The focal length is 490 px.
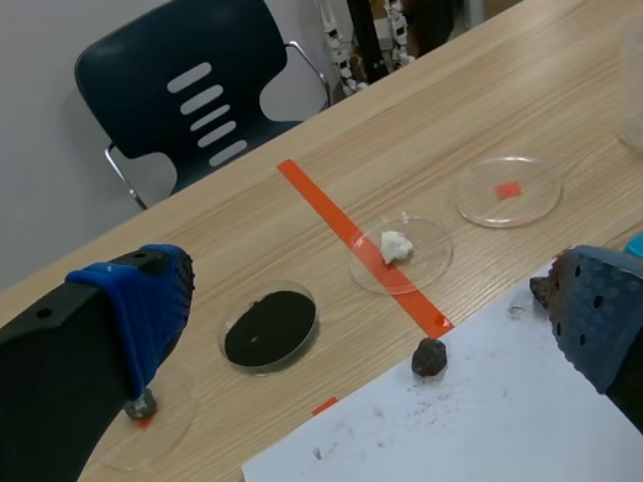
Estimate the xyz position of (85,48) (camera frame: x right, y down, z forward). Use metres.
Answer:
(-0.477, -0.389, 1.002)

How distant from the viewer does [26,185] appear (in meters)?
1.094

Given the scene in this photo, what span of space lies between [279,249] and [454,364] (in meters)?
0.215

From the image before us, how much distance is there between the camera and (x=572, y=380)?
0.300 m

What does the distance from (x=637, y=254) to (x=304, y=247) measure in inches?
10.88

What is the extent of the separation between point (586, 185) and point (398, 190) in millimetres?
169

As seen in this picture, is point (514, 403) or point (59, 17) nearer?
point (514, 403)

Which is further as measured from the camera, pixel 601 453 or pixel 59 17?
pixel 59 17

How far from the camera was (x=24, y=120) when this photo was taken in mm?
1044

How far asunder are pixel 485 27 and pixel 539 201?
1.213 ft

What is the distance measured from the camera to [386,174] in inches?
20.28

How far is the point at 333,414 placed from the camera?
1.099 feet

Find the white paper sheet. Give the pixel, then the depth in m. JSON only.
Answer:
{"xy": [484, 456], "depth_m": 0.284}

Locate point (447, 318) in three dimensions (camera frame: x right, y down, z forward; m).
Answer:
(0.095, 0.059, 0.364)

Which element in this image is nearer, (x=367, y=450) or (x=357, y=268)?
(x=367, y=450)

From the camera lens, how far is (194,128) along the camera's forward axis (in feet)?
3.895

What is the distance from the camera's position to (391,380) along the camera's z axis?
34.0cm

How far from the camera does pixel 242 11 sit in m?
1.101
